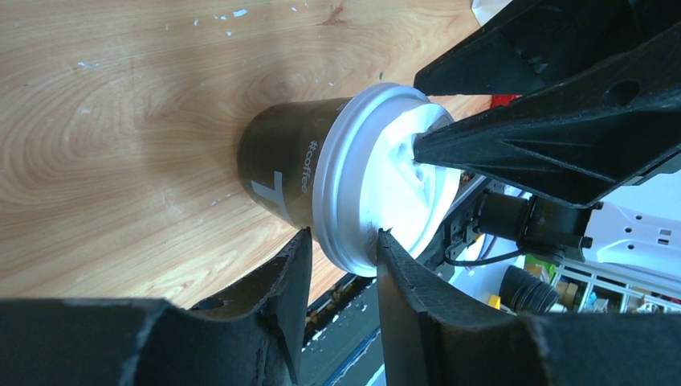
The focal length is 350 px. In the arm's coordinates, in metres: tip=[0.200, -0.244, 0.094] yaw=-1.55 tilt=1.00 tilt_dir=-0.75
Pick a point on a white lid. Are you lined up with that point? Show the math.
White lid: at (377, 185)
Where the gripper would land, going straight down: (285, 216)
Error right in the picture ≈ 0.004 m
Error up in the picture ≈ 0.024 m
Picture right, in the arm's axes = (cos(yaw), sin(yaw)) = (cos(-1.55), sin(-1.55)) = (0.021, -1.000)
Picture up, in the arm's axes = (-sin(yaw), cos(yaw)) = (1.000, 0.021)
Move = error right * picture right + error up * picture up = 0.004 * (0.021, -1.000) + 0.024 * (1.000, 0.021) = (0.024, -0.003) m
New position = tip + move = (0.200, -0.244) + (0.024, -0.003) = (0.224, -0.247) m
Length of the move = sqrt(0.024^2 + (-0.003)^2) = 0.024 m
Lined up (within 0.02 m)? 0.024 >= 0.02, so no
